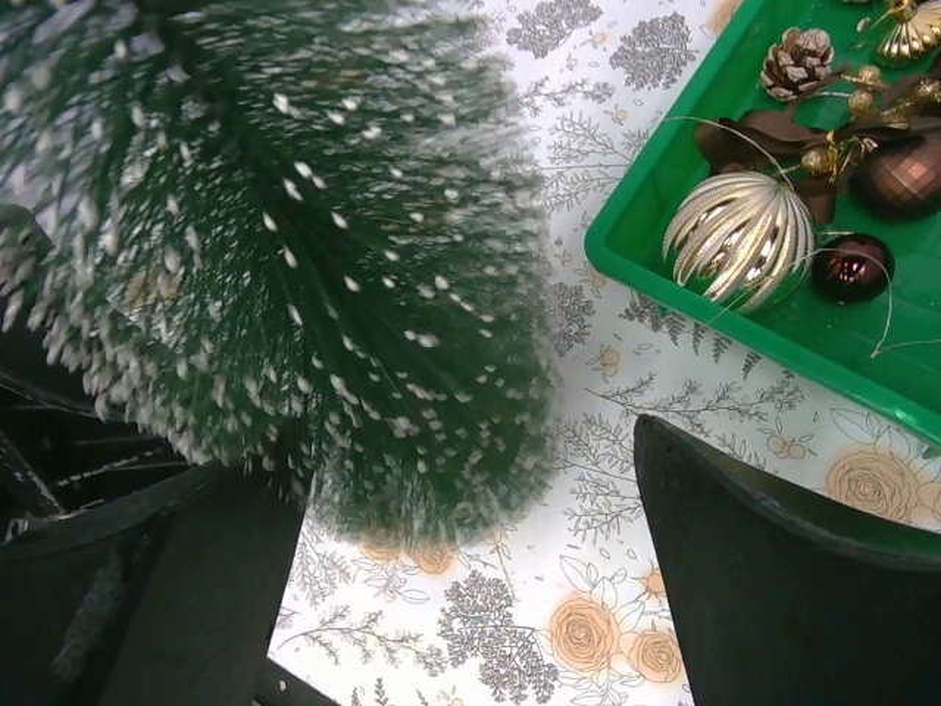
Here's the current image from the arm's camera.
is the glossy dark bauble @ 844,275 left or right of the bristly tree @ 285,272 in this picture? right
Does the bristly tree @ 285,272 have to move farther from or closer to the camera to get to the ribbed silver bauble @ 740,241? farther
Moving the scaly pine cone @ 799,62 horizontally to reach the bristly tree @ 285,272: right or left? left
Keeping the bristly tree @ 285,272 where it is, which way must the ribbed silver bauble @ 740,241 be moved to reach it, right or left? left
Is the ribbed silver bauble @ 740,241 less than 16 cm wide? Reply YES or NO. YES
